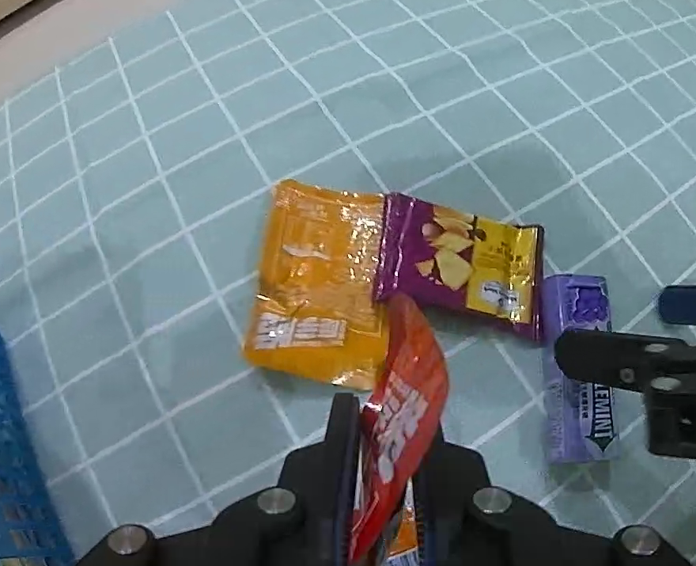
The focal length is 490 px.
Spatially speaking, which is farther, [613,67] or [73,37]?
[73,37]

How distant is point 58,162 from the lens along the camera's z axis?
235 millimetres

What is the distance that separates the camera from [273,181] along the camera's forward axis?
223 mm

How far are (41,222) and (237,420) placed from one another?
0.499 feet

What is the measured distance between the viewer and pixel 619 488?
0.540 ft

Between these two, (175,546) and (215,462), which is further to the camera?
(215,462)

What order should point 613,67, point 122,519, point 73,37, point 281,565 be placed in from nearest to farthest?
1. point 281,565
2. point 122,519
3. point 613,67
4. point 73,37

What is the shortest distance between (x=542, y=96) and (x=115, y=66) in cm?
26.1

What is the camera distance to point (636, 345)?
12.1 cm

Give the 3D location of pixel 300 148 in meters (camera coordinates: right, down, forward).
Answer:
(-0.024, -0.066, 0.230)

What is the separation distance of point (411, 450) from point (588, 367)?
0.278 ft

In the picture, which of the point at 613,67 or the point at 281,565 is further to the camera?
the point at 613,67

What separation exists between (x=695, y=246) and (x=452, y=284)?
0.141 metres

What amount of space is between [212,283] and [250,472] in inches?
3.19

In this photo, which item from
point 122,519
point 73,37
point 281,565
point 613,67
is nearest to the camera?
point 281,565

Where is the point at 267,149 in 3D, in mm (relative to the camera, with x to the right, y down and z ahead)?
(-40, -66, 231)

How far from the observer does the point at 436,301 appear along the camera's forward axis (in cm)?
18.8

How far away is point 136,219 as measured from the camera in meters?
0.218

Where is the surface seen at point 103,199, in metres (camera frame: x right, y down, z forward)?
(-0.126, -0.042, 0.223)

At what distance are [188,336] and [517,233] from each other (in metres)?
0.147

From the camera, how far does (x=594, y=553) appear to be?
0.205 feet

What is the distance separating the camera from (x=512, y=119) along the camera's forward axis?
235mm

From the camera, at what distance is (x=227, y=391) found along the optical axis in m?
0.187
